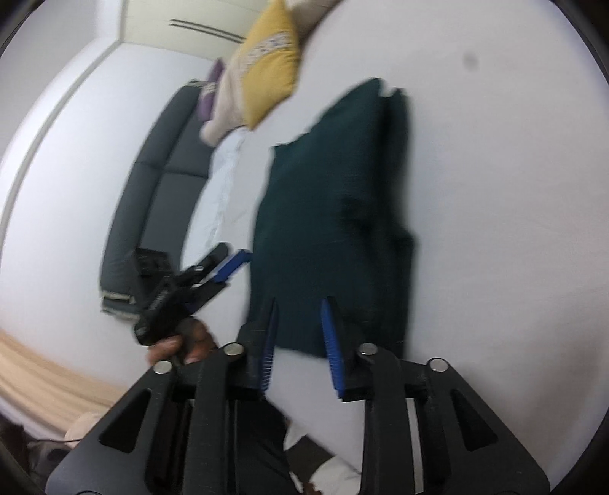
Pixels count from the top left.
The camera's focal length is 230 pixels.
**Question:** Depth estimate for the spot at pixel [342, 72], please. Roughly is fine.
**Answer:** It's about 0.29 m away.

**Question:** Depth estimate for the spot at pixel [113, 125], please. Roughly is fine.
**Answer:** It's about 1.45 m away.

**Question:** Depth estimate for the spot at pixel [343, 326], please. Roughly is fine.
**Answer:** It's about 0.10 m away.

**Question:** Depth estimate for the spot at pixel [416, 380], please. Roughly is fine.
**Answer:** It's about 0.06 m away.

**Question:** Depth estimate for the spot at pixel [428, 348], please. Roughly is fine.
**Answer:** It's about 0.10 m away.

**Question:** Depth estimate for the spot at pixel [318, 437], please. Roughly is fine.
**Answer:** It's about 0.14 m away.

